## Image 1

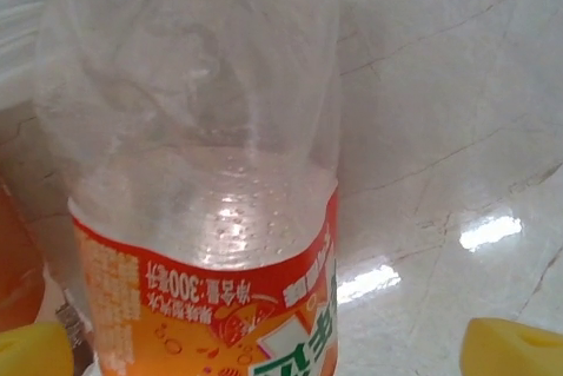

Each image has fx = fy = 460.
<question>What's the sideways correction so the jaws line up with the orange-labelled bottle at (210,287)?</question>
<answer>That's 0.9 cm left.</answer>
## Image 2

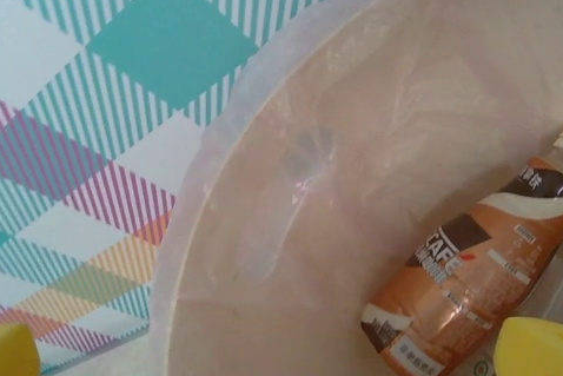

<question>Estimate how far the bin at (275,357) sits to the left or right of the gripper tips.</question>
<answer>Probably 0.7 cm right.</answer>
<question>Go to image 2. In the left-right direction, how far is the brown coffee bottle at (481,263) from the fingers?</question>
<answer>About 11.3 cm right, I think.</answer>
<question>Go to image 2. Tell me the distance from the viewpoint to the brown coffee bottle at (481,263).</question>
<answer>I'd say 23.7 cm.</answer>
